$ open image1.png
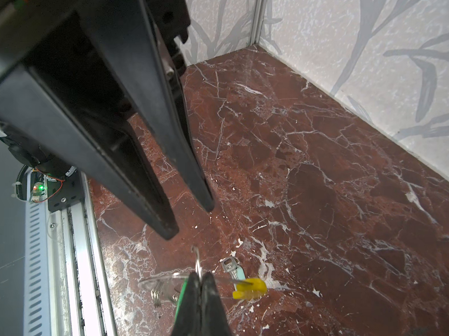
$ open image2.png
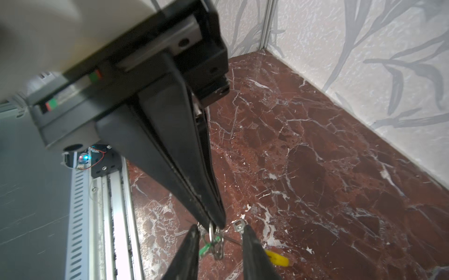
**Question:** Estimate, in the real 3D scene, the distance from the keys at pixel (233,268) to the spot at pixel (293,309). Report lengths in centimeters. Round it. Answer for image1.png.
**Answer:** Roughly 11 centimetres in a straight line.

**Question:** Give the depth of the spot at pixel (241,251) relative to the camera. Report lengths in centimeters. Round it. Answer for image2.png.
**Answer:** About 32 centimetres.

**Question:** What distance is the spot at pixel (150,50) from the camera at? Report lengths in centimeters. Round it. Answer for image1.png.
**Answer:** Approximately 6 centimetres.

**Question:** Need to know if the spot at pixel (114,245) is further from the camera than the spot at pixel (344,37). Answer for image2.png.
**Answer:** No.

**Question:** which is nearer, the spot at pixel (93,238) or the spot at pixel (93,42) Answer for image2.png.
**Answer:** Pretty sure it's the spot at pixel (93,42).

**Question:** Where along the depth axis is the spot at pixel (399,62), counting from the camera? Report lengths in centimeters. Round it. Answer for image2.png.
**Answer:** Roughly 42 centimetres from the viewpoint.

